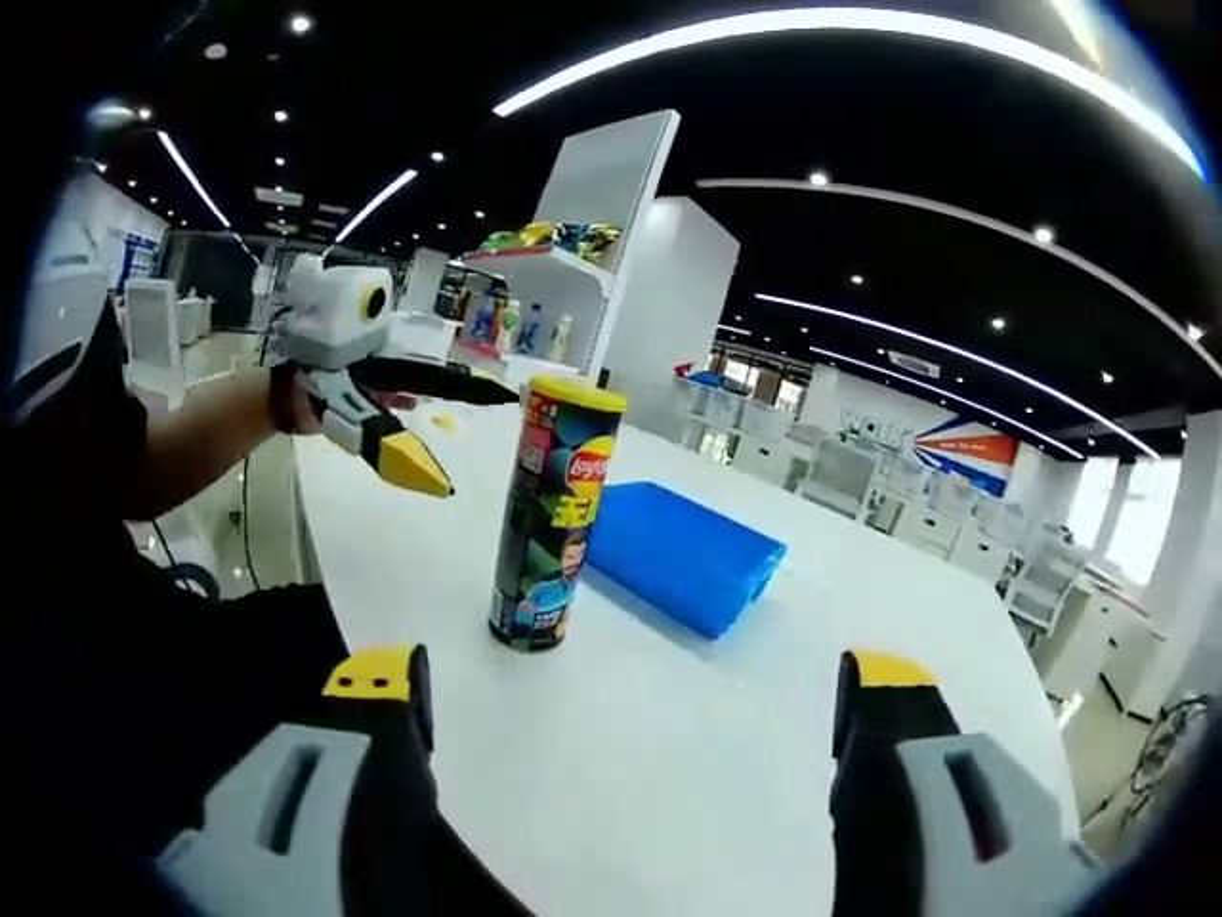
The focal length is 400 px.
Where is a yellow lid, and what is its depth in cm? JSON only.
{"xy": [575, 390], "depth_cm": 24.5}
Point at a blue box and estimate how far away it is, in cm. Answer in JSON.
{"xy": [694, 562], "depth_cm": 37.8}
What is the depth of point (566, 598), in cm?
29.2
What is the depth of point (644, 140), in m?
1.267
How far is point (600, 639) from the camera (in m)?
0.335
